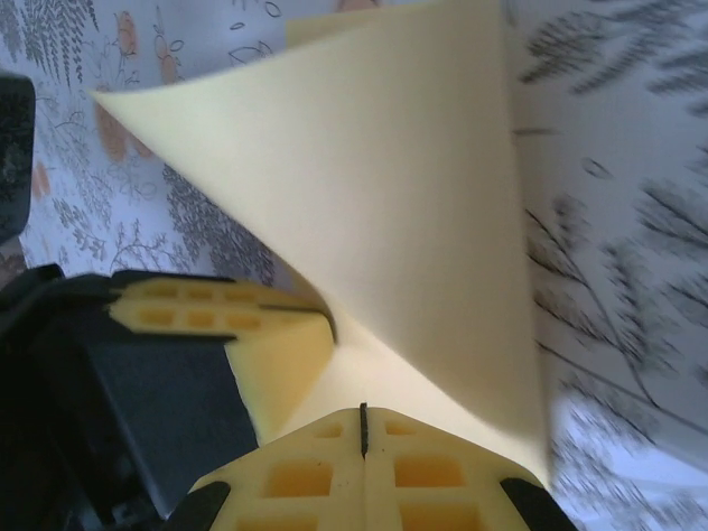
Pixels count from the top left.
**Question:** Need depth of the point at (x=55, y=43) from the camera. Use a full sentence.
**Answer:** Relative to the camera, the point at (x=55, y=43) sits at a depth of 257 millimetres.

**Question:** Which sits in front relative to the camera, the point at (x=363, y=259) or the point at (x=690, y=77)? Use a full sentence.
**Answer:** Of the point at (x=363, y=259) and the point at (x=690, y=77), the shallower in depth is the point at (x=690, y=77).

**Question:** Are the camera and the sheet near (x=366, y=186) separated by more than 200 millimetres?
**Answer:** no

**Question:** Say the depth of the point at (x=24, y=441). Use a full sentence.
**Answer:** The point at (x=24, y=441) appears at a camera distance of 104 millimetres.

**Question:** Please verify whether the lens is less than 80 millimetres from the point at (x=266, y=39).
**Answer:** no

